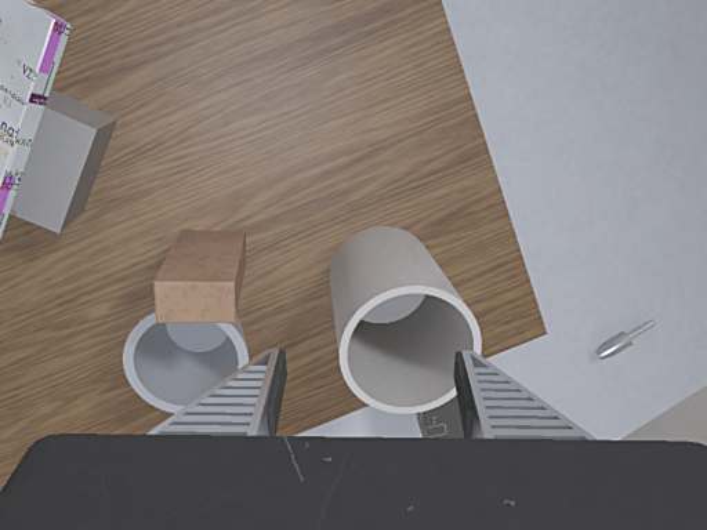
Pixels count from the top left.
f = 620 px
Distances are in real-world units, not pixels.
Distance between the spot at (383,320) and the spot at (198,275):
12.0 centimeters
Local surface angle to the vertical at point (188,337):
90 degrees
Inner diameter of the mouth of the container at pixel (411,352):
5.4 centimeters
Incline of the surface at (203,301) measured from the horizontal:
0 degrees
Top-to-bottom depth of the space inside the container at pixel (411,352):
8.2 centimeters
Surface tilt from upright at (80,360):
90 degrees
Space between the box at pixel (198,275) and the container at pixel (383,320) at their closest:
4.4 centimeters
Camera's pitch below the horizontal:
69 degrees
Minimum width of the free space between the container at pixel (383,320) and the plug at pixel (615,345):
11.2 centimeters
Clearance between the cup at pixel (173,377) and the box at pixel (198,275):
0.5 centimeters
